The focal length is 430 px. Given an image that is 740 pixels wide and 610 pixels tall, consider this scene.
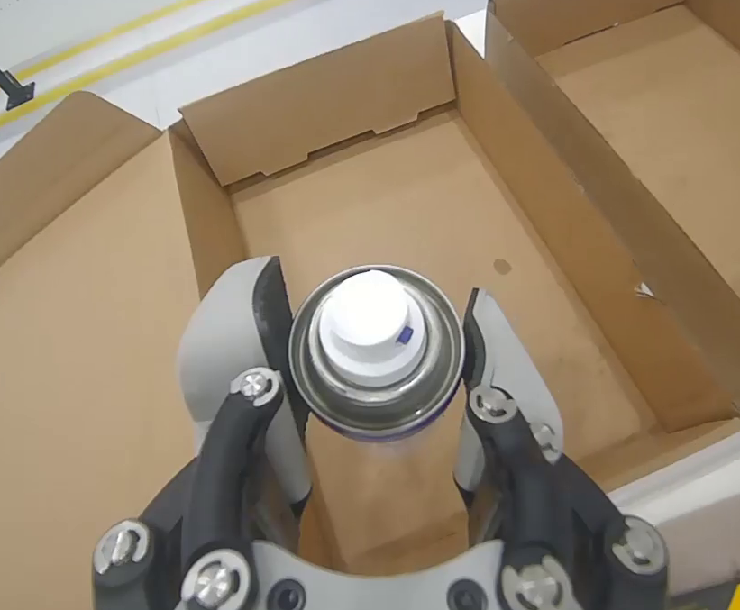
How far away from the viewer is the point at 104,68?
6.051 feet

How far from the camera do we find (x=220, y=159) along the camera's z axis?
326 mm

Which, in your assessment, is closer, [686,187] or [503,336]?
[503,336]

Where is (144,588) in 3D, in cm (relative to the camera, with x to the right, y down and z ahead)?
(-3.6, 4.5, 6.7)

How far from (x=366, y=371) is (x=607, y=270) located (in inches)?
7.39

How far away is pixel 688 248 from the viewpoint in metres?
0.215

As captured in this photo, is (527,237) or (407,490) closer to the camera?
(407,490)

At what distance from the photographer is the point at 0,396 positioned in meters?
0.290

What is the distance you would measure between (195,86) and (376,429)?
1.984 meters

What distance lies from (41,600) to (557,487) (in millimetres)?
285

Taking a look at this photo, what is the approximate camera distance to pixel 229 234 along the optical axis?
1.037 ft

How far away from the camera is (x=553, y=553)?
6.6cm

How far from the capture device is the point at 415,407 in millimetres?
109

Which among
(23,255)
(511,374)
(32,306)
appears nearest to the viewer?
(511,374)

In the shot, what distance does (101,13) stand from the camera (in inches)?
70.83

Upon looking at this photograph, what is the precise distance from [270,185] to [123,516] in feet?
0.815

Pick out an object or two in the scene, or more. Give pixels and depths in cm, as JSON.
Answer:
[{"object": "spray can", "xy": [378, 364], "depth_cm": 10.6}]

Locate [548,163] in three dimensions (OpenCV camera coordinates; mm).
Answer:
(106, -84, 251)
